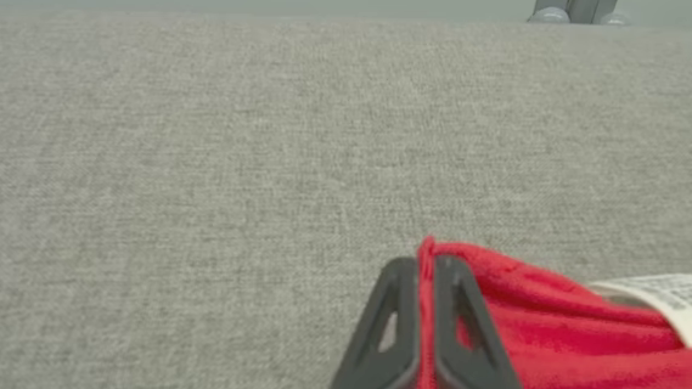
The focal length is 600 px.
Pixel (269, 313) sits 123 mm from the camera.
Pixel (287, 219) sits 144 mm from the camera.
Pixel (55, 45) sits 210 mm from the camera.
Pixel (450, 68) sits 198 mm from the camera.
